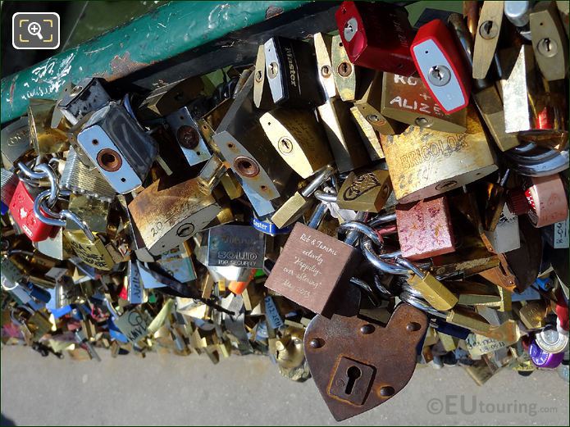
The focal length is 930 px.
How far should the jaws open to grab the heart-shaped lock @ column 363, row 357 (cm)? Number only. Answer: 6.9
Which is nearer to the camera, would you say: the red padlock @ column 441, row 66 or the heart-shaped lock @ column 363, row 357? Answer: red padlock
